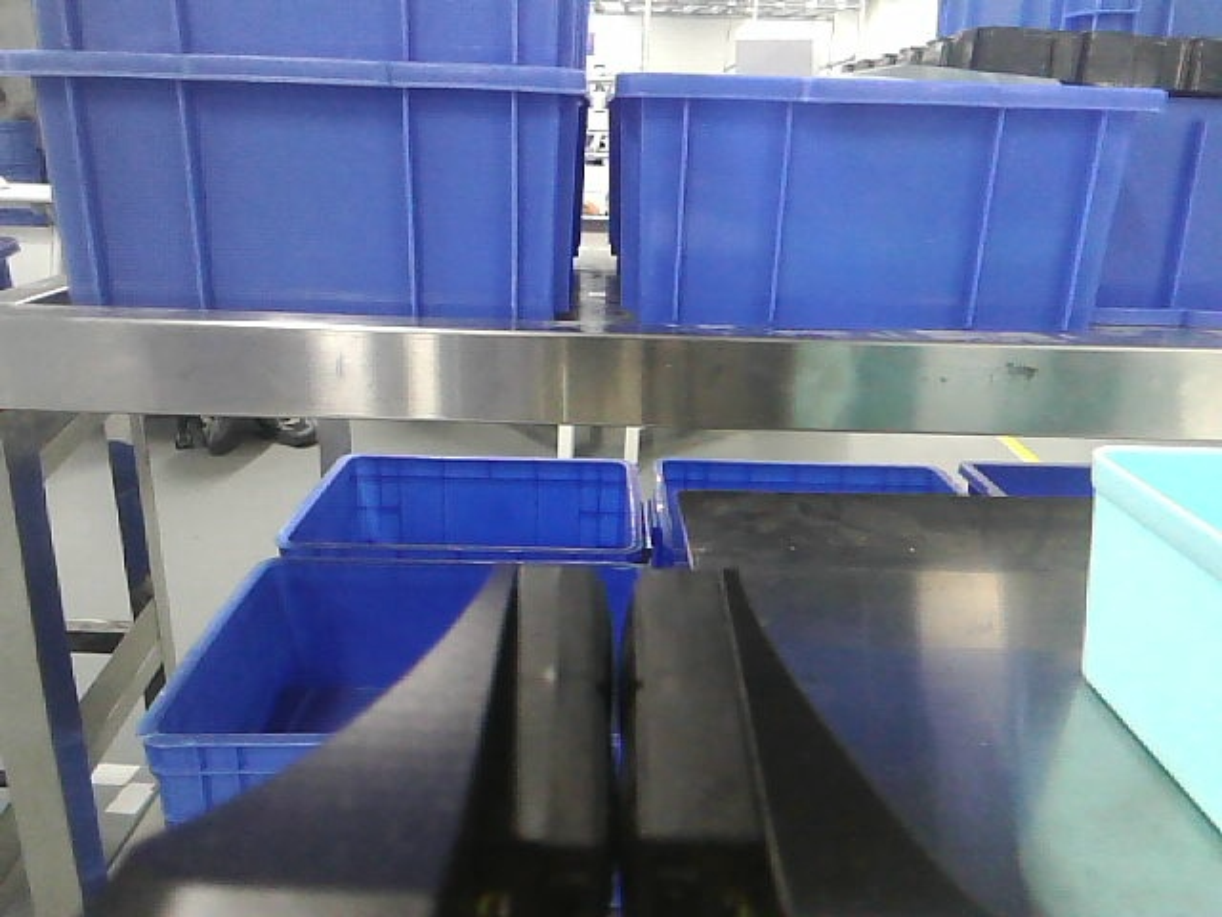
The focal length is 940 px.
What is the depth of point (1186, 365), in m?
0.59
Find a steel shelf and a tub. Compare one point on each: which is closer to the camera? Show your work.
Steel shelf: at (575, 373), depth ~ 59.4 cm
Tub: at (1156, 633), depth ~ 36.2 cm
Comparison: 36.2 < 59.4
Closer to the camera: tub
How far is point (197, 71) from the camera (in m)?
0.57
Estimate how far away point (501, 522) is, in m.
1.29
